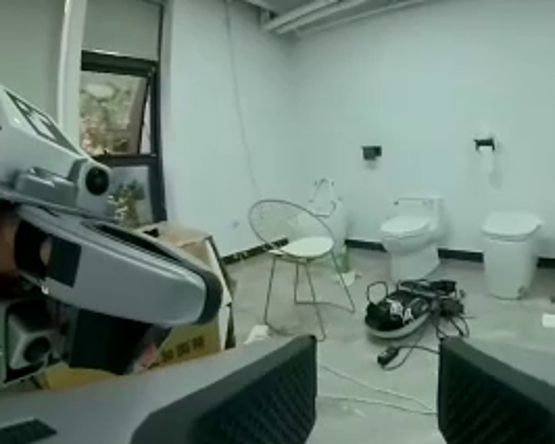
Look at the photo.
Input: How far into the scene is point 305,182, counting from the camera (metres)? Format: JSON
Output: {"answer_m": 3.61}
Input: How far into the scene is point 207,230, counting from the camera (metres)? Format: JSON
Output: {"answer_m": 3.05}
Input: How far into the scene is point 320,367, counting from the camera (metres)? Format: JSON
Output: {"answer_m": 1.46}
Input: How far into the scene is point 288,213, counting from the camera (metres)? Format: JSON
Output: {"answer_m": 3.70}
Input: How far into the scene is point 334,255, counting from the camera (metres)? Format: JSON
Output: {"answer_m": 2.80}
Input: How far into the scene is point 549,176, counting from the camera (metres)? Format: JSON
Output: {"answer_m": 1.78}
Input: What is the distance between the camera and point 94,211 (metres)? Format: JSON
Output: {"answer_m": 0.21}
